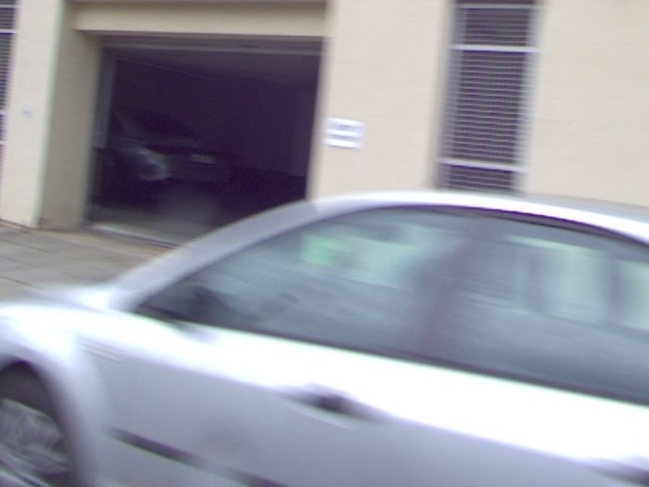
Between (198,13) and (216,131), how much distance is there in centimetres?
1204

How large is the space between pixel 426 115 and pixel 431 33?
0.67 metres

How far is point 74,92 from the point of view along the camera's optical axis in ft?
35.9

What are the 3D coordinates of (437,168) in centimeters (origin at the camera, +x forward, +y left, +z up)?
(783, -97, 61)

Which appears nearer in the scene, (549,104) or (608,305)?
(608,305)

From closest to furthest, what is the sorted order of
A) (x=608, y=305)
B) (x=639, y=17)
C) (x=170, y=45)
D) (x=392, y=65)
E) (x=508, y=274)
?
(x=508, y=274) → (x=608, y=305) → (x=639, y=17) → (x=392, y=65) → (x=170, y=45)

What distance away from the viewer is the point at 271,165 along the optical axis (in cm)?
2088

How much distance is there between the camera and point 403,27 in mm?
7950

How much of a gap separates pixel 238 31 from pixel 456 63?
2.64 metres

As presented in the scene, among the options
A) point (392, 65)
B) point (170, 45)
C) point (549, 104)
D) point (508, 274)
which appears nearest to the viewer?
point (508, 274)

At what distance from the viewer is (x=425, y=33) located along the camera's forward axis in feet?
25.6

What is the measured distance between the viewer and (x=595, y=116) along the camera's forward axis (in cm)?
693

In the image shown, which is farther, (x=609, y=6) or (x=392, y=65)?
(x=392, y=65)

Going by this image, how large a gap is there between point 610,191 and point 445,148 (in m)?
1.53

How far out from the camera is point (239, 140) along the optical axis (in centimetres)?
2136

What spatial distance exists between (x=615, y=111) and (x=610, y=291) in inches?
149

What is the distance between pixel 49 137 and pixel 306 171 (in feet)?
26.3

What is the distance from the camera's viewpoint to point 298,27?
895 centimetres

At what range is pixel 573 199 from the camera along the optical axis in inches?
278

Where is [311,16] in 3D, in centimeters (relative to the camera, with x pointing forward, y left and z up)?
(886, 11, 209)

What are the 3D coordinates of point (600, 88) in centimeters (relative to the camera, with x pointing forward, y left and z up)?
(690, -211, 113)

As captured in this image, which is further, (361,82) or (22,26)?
(22,26)

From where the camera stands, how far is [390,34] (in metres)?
8.06
